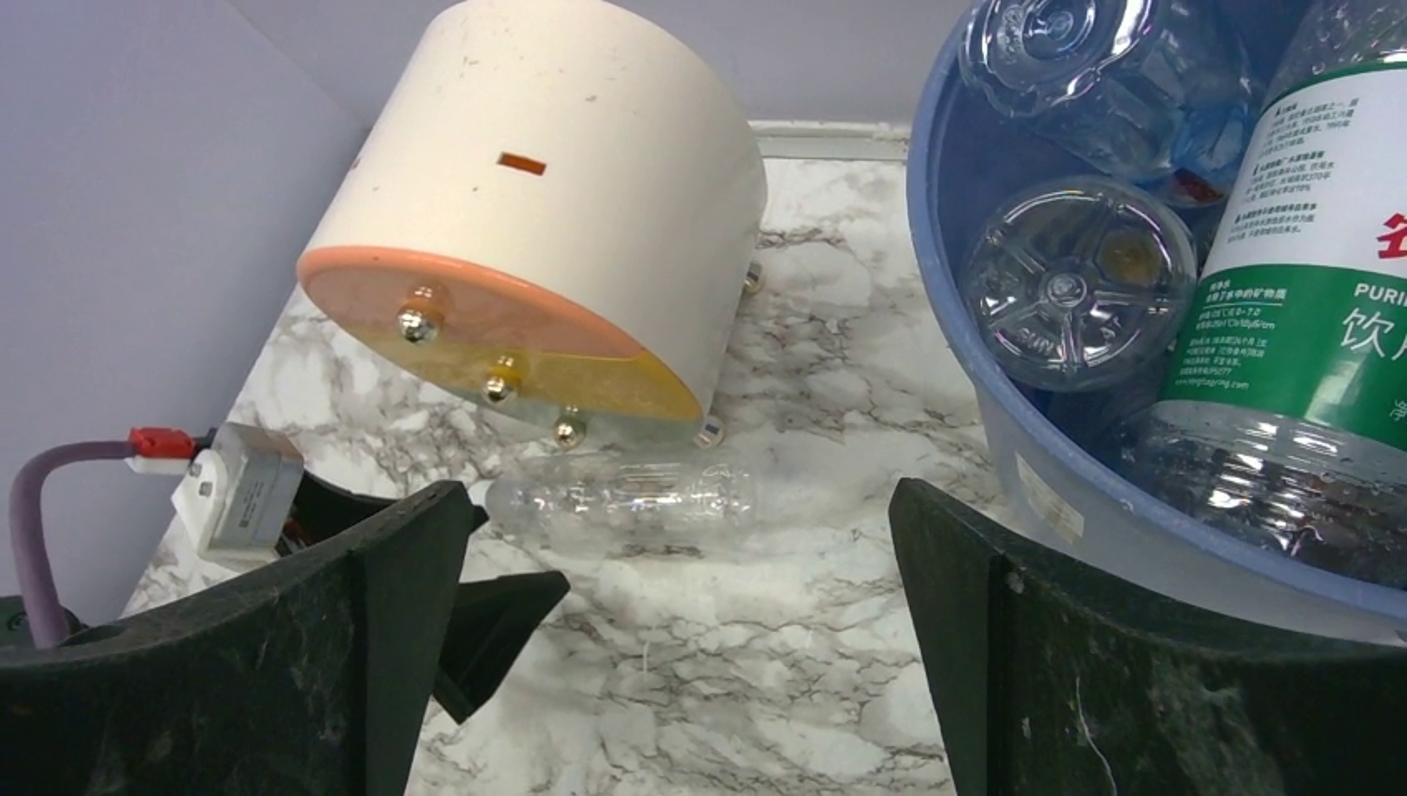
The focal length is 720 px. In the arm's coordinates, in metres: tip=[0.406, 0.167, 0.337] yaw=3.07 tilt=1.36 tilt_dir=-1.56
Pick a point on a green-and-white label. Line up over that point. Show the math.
Green-and-white label: at (1291, 344)
Where the gripper would land: (894, 662)
Offset right in the image ≈ 0.136 m
Offset up in the image ≈ 0.036 m
Image right, in the arm's axes = (cos(yaw), sin(yaw)) = (cos(3.07), sin(3.07)) = (-0.997, 0.072)
Image up, in the arm's axes = (-sin(yaw), cos(yaw)) = (-0.072, -0.997)
Move = offset right × image right + offset up × image up = 0.136 × (-0.997, 0.072) + 0.036 × (-0.072, -0.997) = (-0.138, -0.026) m
Goal = tip + move = (0.406, 0.167) + (-0.138, -0.026) = (0.268, 0.141) m
Length of the move = √((-0.138)² + (-0.026)²) = 0.140 m
Lined up already (within 0.02 m)? 0.140 ≥ 0.02, so no
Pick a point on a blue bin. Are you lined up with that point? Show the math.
Blue bin: at (954, 198)
Where the gripper would land: (894, 662)
Offset right in the image ≈ 0.069 m
Offset up in the image ≈ 0.103 m
Image right, in the arm's axes = (cos(yaw), sin(yaw)) = (cos(3.07), sin(3.07)) = (-0.997, 0.072)
Image up, in the arm's axes = (-sin(yaw), cos(yaw)) = (-0.072, -0.997)
Move = offset right × image right + offset up × image up = 0.069 × (-0.997, 0.072) + 0.103 × (-0.072, -0.997) = (-0.076, -0.098) m
Goal = tip + move = (0.406, 0.167) + (-0.076, -0.098) = (0.330, 0.069) m
Length of the move = √((-0.076)² + (-0.098)²) = 0.124 m
Lined up (within 0.02 m)? 0.124 ≥ 0.02, so no
